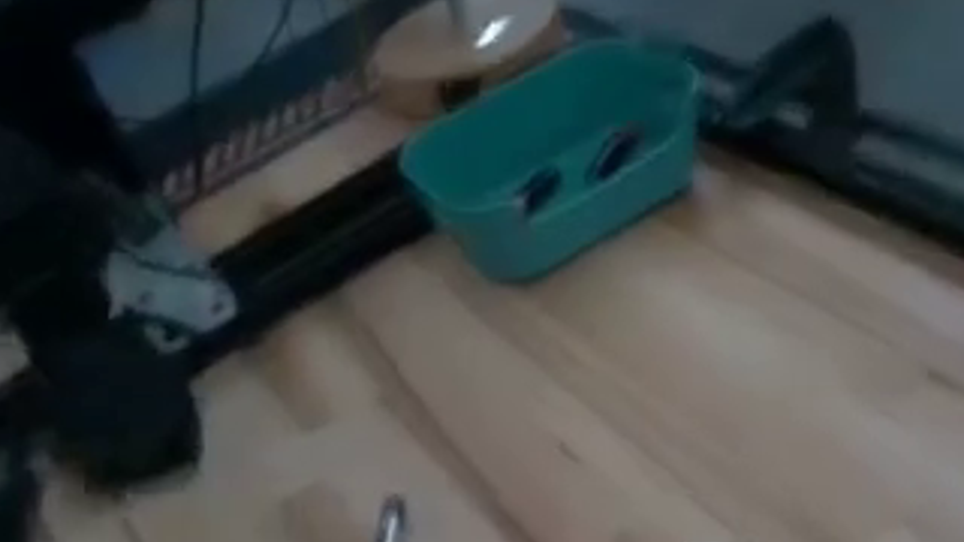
Any idea how wide the small teal plastic tray at pixel x=616, y=88 is? [m] Answer: 0.162
What's the camera's distance to the small teal plastic tray at pixel x=616, y=88? [m] Answer: 0.578
